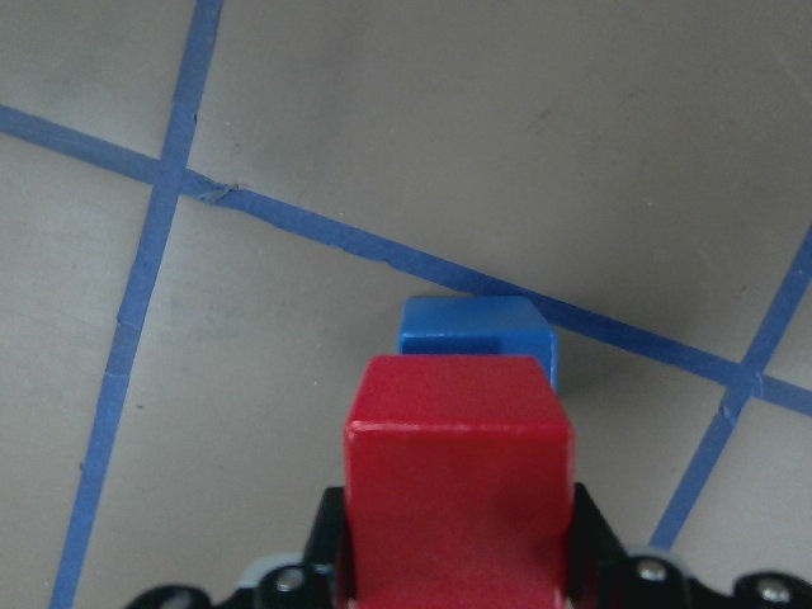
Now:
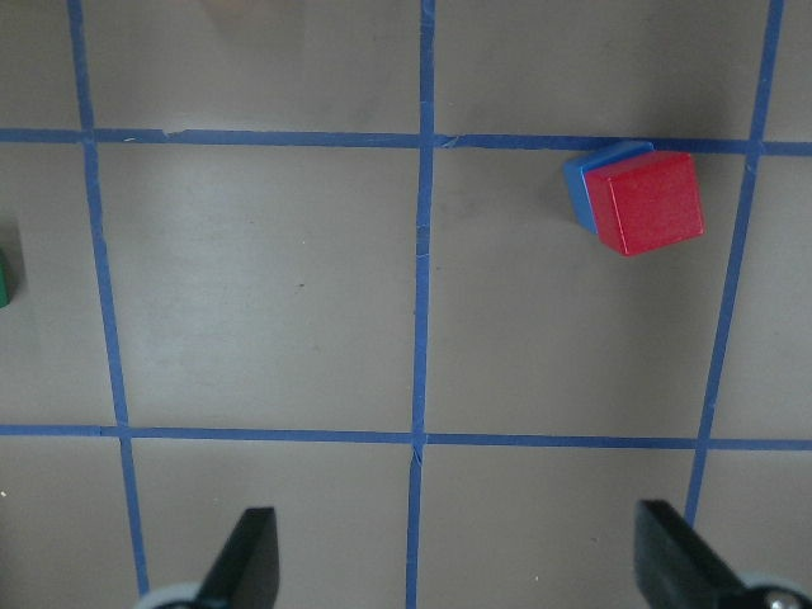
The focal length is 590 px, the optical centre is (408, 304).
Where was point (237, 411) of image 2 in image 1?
out of view
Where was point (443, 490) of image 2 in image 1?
out of view
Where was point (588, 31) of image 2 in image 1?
[514, 77]
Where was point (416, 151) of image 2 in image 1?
[146, 189]
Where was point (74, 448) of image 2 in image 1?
out of view
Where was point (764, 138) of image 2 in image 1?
[766, 371]
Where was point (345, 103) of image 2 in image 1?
[32, 56]
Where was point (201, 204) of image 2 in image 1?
out of view
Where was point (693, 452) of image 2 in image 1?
out of view
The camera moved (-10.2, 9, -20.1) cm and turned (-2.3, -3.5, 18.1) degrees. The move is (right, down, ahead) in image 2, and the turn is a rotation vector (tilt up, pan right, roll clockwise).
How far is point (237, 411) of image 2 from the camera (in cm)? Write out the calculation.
Same point in image 1: out of view, so can't triangulate
Estimated depth ≈ 48.8 cm
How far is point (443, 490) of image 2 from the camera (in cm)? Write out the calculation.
Same point in image 1: out of view, so can't triangulate
Estimated depth ≈ 50.6 cm
